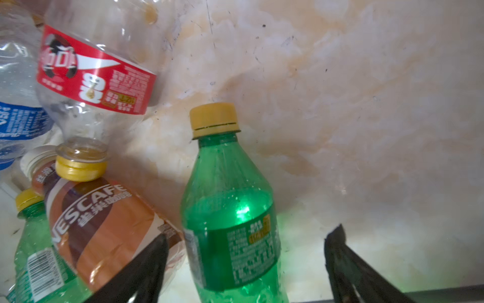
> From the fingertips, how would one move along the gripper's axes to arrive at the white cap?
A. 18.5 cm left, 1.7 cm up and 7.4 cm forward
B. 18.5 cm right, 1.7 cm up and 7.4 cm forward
A.
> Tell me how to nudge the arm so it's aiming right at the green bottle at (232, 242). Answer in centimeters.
0.6 cm left and 0.5 cm up
